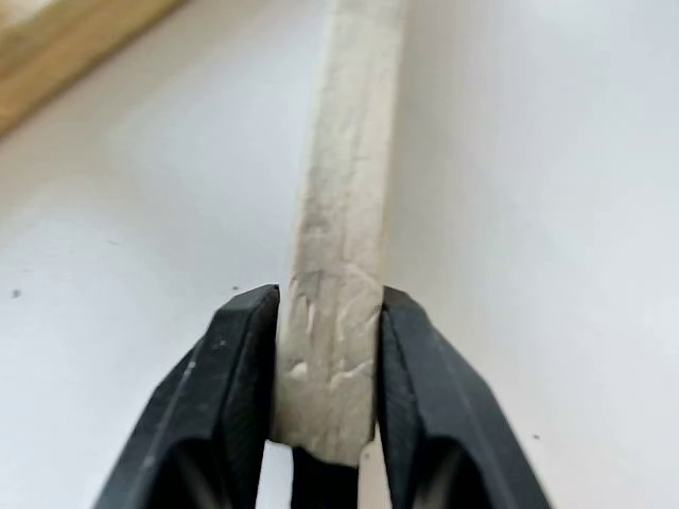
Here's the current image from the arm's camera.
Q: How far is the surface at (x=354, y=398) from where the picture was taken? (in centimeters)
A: It's about 6.9 cm away.
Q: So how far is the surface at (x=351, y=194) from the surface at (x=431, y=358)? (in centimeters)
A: That's roughly 4.1 cm.
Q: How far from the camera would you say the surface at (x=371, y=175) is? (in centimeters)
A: Somewhere near 7.9 cm.
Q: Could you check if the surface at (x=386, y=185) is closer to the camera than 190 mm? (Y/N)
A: Y
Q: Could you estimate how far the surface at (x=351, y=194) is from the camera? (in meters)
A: Somewhere near 0.077 m.
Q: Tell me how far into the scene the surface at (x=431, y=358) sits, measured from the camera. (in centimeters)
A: 6.1 cm.
